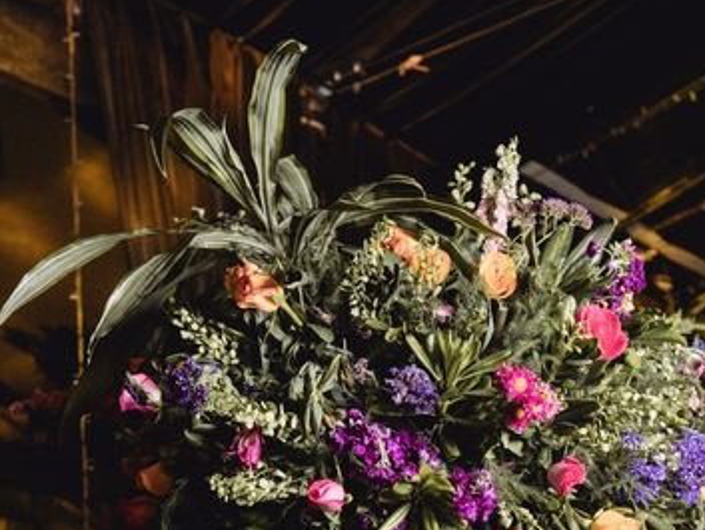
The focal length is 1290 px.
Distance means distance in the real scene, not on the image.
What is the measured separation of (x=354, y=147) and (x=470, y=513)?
201 cm

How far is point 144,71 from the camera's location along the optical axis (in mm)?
2587

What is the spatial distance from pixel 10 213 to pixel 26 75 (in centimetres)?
29

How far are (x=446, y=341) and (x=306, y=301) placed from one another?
17 cm

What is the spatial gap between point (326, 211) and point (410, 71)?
1.82 meters

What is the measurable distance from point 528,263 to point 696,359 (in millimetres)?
231

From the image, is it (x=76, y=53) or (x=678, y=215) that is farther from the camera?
(x=678, y=215)

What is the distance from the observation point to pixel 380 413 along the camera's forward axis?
4.19 ft

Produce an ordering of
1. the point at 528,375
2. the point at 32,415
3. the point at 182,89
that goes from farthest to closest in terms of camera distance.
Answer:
the point at 182,89 → the point at 32,415 → the point at 528,375

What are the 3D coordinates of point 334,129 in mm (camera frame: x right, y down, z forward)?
(-42, -323, 3104)

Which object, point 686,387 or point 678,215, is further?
point 678,215

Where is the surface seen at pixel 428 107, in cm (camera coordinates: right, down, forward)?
(19, -39, 326)

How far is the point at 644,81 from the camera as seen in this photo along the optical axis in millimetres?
3501

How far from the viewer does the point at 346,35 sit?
2.93m

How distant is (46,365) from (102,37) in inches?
25.5

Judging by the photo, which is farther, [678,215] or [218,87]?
[678,215]

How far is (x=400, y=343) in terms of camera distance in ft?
4.33

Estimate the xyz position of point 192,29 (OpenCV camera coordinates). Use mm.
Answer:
(-336, -495, 2754)

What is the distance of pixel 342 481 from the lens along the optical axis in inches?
49.7

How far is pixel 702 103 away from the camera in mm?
3755

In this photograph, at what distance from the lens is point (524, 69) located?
10.5ft

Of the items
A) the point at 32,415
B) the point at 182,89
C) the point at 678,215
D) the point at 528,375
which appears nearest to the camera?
the point at 528,375

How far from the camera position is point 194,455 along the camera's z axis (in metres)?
1.34
